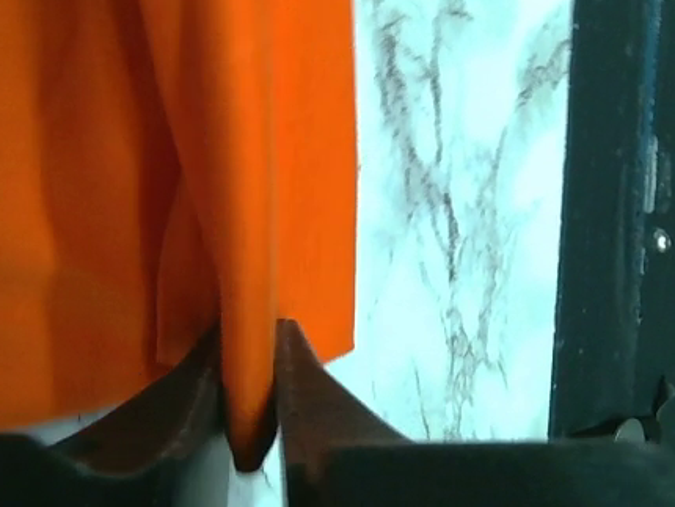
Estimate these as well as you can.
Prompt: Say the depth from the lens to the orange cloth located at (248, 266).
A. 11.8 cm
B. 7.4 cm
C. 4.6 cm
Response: A

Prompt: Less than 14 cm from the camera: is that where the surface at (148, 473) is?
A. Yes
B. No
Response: A

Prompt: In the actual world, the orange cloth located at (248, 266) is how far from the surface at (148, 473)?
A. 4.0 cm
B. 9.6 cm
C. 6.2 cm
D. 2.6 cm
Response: C

